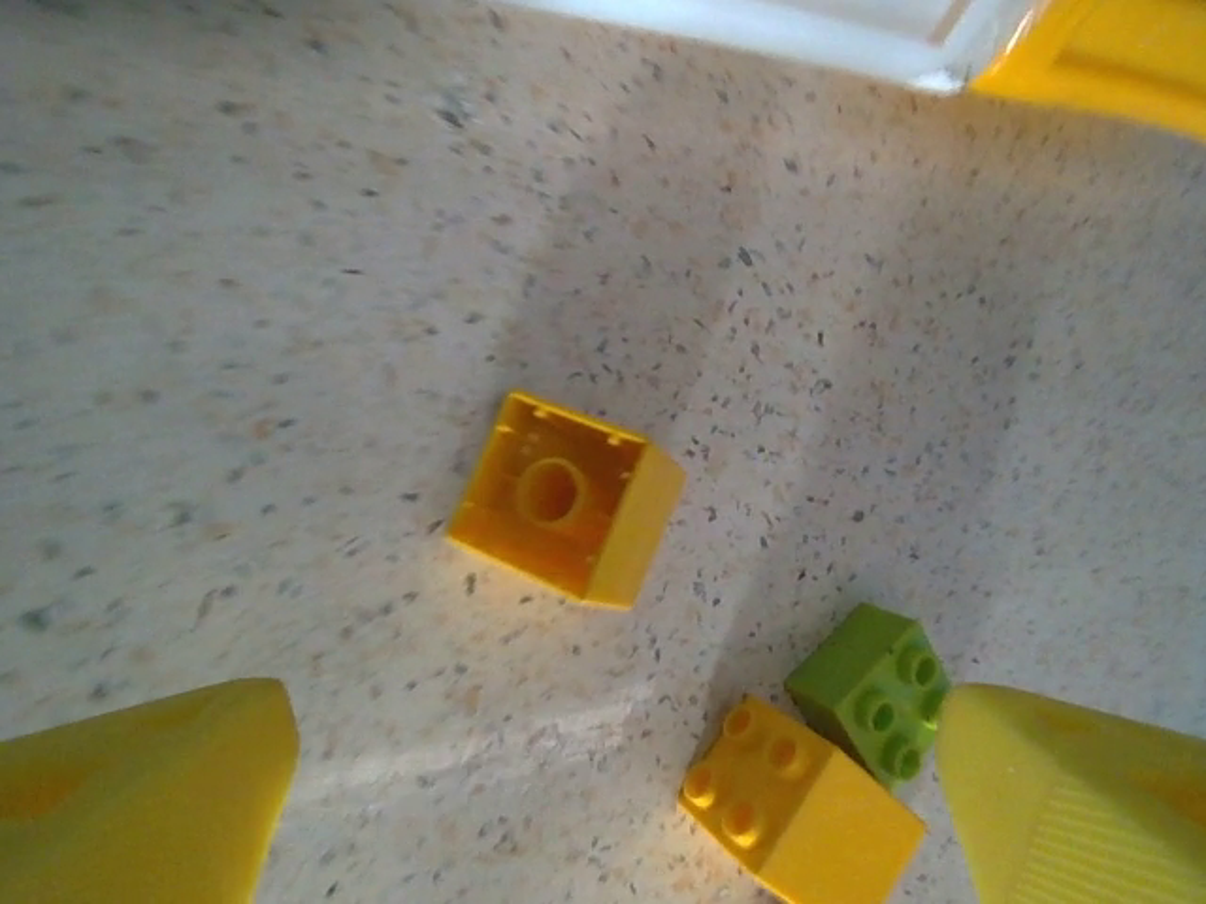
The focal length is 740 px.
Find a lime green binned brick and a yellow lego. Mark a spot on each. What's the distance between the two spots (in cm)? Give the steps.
Lime green binned brick: at (873, 686), depth ~ 17.5 cm
Yellow lego: at (571, 498), depth ~ 13.7 cm
Difference in the image plane ~ 8.5 cm
Depth difference = 17.5 - 13.7 = 3.8 cm
Distance = sqrt(difference in the image plane**2 + depth difference**2) = sqrt(8.5**2 + 3.8**2) = 9.3 cm
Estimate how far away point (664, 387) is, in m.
0.166
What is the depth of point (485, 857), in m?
0.156
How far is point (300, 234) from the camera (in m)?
0.132
